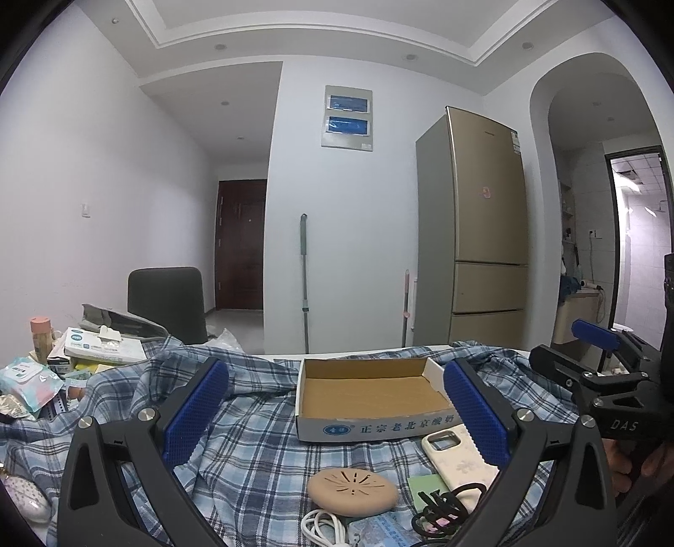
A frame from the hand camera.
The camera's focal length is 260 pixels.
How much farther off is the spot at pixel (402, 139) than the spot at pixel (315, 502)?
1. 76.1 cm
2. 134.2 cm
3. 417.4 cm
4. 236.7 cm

2

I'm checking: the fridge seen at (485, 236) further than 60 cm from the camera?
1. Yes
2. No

1

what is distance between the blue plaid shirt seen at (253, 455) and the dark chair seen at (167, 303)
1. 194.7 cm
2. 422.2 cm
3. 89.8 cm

3

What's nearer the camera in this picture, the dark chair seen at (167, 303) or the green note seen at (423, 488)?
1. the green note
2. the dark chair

1

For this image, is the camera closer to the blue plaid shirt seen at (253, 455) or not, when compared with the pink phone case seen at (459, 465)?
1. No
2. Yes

1

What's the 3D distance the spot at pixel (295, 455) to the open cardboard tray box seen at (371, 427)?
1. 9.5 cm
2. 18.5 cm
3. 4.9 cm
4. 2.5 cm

1

